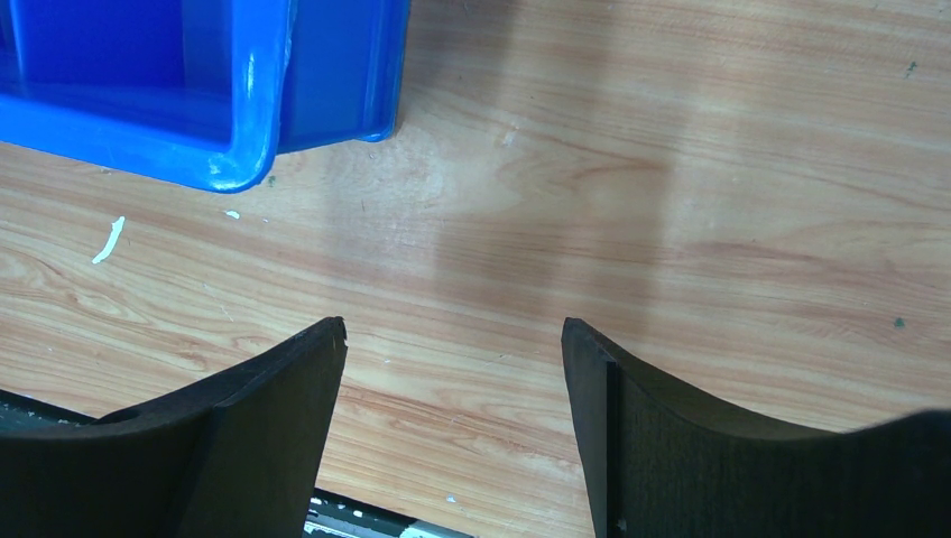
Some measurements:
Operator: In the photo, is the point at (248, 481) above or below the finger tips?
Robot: below
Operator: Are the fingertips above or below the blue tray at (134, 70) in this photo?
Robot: below
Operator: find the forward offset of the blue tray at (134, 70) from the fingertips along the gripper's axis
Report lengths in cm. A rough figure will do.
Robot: about 7cm
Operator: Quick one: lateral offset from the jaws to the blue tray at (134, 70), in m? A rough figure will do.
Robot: left: 0.11m
